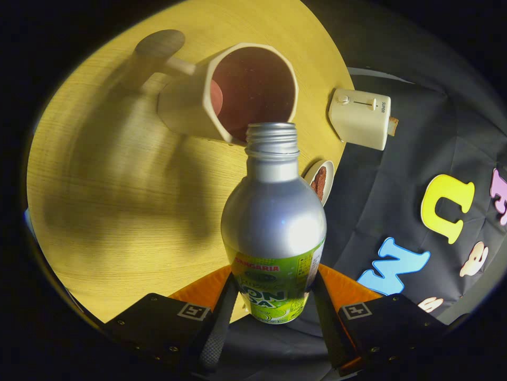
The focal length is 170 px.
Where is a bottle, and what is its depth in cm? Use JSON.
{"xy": [274, 223], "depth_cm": 8.1}
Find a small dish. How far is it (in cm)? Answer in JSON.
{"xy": [309, 173], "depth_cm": 43.6}
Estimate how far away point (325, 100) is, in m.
0.403
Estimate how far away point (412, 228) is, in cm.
57.5
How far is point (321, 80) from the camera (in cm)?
35.7
